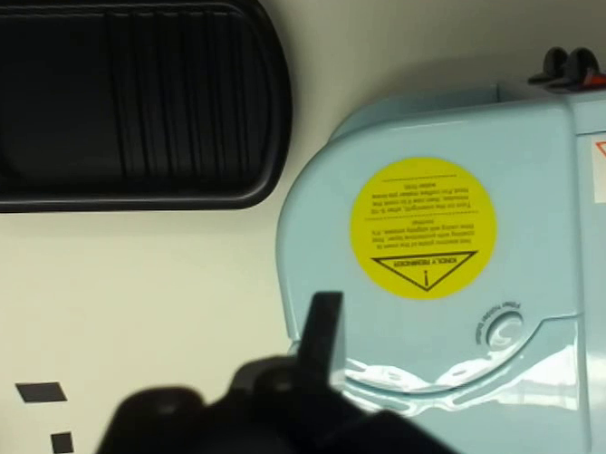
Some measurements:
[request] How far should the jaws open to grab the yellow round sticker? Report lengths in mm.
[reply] The yellow round sticker: about 65 millimetres.
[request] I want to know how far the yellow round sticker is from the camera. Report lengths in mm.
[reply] About 295 millimetres.
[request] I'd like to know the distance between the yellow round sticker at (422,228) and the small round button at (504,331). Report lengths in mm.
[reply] About 61 millimetres.
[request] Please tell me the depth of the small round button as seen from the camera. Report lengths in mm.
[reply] 305 millimetres or so.
